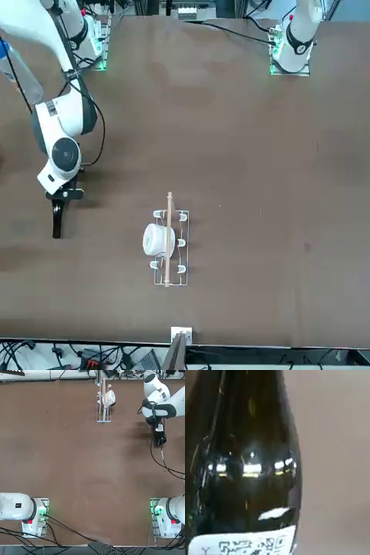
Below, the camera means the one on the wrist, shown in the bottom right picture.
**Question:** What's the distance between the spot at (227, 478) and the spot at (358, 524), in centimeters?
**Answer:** 24.8

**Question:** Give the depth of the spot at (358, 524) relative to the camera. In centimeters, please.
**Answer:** 38.2

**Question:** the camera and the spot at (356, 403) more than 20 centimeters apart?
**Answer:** Yes

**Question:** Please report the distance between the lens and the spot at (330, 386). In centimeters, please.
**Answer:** 28.5

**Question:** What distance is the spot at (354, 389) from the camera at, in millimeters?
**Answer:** 302

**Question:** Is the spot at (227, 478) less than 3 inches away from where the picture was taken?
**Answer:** No

